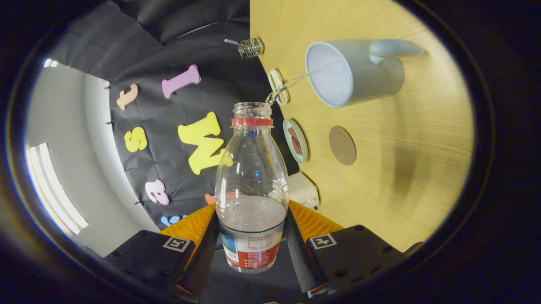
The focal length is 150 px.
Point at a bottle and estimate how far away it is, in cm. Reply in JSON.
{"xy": [252, 194], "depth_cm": 9.4}
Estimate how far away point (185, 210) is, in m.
0.924
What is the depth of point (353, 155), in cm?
26.7
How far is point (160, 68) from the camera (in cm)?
81.2
